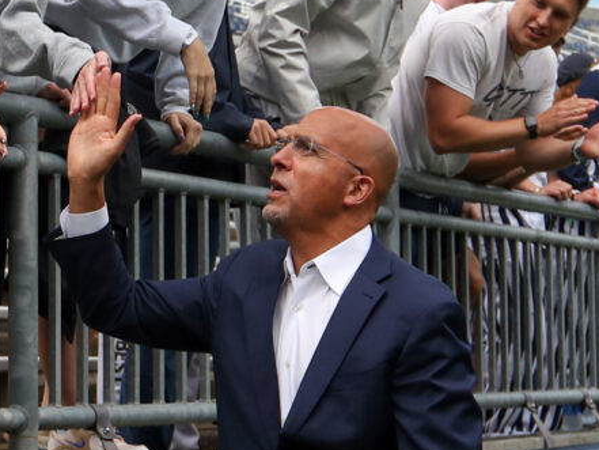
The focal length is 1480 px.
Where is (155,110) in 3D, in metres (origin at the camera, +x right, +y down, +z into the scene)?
(-0.44, -0.35, 4.50)

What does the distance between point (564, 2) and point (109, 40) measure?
199 centimetres

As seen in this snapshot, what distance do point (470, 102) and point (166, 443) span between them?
184cm

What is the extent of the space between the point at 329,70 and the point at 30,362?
1.96 metres

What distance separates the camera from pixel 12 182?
3.68m

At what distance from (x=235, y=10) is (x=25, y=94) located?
26.5 m

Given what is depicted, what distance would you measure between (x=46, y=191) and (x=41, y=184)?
0.03 meters

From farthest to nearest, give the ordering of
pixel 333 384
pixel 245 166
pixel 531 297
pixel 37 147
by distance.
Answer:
1. pixel 531 297
2. pixel 245 166
3. pixel 37 147
4. pixel 333 384

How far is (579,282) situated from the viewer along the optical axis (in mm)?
6658

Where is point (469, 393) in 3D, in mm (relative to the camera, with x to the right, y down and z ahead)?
(349, 347, 3055)

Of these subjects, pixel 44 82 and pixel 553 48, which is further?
pixel 553 48

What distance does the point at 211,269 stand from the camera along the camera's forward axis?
15.1ft

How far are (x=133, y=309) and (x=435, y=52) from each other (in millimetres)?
2581

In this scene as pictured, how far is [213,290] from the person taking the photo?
340 centimetres

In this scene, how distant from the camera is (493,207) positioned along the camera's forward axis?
628 cm

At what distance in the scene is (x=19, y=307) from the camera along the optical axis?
3600 mm

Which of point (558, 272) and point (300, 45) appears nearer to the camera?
point (300, 45)

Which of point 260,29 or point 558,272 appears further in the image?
point 558,272

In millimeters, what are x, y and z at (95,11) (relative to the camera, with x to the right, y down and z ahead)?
(-587, -614, 4252)

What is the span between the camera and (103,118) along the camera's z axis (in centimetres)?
323

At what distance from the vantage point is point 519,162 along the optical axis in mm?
5918

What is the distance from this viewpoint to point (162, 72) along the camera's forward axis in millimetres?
4392

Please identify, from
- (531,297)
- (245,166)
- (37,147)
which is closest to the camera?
(37,147)
